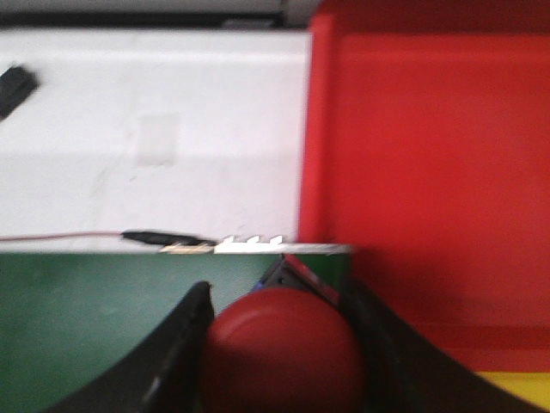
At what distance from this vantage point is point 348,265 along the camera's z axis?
0.24 meters

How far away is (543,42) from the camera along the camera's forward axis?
1.064ft

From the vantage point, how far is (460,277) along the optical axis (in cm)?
29.3

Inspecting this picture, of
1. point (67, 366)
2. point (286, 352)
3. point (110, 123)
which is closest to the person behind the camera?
point (286, 352)

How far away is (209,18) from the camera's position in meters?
0.35

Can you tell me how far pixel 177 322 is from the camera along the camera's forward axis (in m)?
0.09

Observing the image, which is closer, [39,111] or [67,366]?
[67,366]

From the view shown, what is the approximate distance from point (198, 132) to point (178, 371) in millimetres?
269

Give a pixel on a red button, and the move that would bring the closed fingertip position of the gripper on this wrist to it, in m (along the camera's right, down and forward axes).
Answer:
(282, 348), offset (-0.001, -0.001, -0.030)

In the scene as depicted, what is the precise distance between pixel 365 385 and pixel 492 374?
0.24 m

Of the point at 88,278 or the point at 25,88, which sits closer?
the point at 88,278

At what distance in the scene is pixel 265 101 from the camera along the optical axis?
0.33 meters

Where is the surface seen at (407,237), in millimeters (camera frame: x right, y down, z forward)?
(96, 29, 301)

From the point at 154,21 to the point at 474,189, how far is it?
0.922 ft

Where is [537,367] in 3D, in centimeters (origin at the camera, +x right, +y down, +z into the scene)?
(15.7, 10.1, 25.3)

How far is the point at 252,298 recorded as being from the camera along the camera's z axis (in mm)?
94

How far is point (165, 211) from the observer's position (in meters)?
0.32

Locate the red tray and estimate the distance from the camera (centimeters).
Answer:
(430,171), 31.2 centimeters

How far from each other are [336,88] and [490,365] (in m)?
0.21
